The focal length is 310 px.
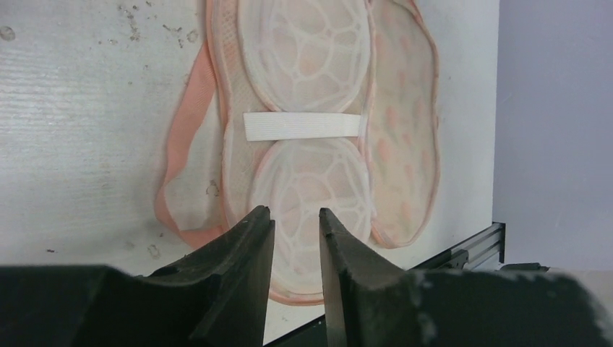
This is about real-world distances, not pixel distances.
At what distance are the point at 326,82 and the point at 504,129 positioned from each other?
0.55 metres

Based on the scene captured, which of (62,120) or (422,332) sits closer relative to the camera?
(422,332)

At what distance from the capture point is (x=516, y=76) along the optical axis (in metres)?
0.65

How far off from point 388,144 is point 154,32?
281mm

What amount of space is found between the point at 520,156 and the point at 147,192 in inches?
28.48

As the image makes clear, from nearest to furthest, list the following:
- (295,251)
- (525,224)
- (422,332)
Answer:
(422,332) → (295,251) → (525,224)

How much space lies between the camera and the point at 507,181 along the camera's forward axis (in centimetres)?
68.1

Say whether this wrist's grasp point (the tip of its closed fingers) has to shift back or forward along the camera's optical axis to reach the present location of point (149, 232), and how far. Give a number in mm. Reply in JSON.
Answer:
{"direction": "forward", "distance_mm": 61}

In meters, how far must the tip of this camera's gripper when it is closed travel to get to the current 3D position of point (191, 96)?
0.13

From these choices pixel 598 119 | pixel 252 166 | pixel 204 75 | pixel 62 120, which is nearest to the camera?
pixel 62 120

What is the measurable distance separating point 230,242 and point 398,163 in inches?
13.56

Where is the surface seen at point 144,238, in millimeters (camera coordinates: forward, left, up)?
(208, 107, -41)

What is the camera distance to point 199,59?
0.738 ft

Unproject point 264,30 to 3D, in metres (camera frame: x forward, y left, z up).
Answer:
(0.260, 0.034, 0.123)

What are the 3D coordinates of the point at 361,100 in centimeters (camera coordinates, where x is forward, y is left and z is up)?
(33.2, -6.0, 8.2)

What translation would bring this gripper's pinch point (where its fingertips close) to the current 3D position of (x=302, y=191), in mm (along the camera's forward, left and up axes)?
(149, -3, 3)

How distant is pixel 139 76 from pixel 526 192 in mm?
743

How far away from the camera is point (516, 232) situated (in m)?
0.68

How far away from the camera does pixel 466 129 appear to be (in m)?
0.55

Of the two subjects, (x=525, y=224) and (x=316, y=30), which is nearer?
(x=316, y=30)

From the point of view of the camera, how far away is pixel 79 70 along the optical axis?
179 millimetres

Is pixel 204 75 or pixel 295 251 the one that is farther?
pixel 295 251

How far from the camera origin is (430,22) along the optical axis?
1.447 feet

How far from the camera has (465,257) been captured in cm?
56.8

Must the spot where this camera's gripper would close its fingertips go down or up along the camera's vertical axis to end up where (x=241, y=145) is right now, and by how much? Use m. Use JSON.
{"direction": "up", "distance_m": 0.042}

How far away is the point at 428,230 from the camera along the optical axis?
475 millimetres

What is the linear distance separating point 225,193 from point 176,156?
0.05m
